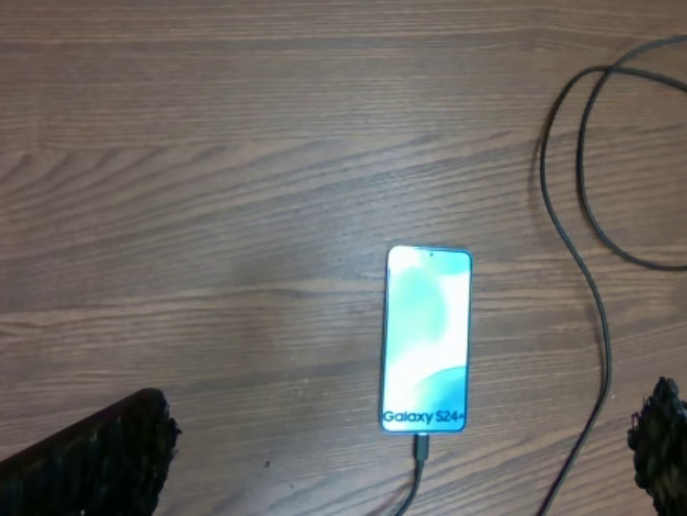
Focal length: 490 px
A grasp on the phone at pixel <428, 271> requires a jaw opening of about 7 cm.
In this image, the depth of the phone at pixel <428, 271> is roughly 43 cm.
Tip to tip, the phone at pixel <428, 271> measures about 16 cm.
